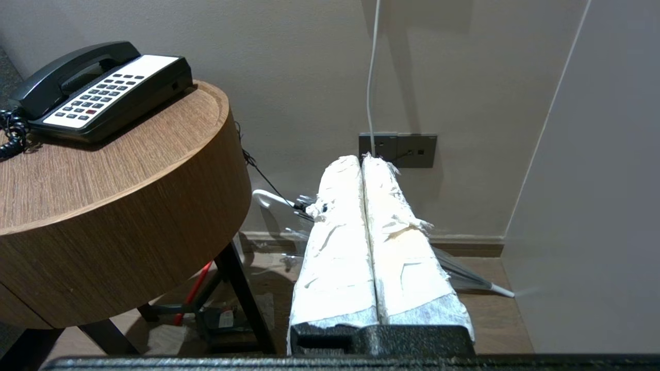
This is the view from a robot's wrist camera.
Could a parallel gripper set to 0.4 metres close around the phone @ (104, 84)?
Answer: yes
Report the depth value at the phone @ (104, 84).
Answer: 0.484 metres
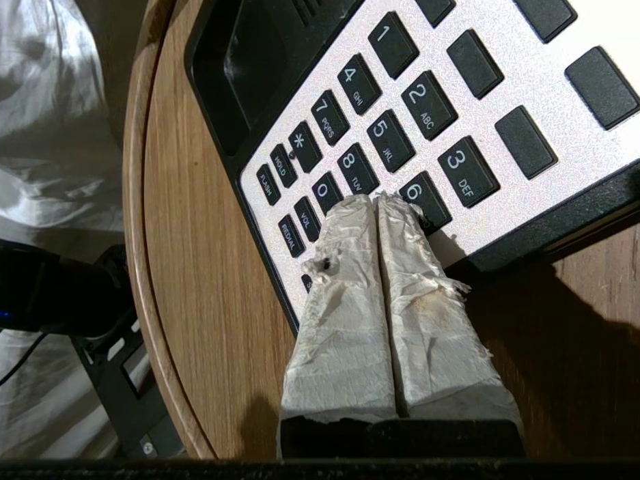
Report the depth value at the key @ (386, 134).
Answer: 0.123 metres
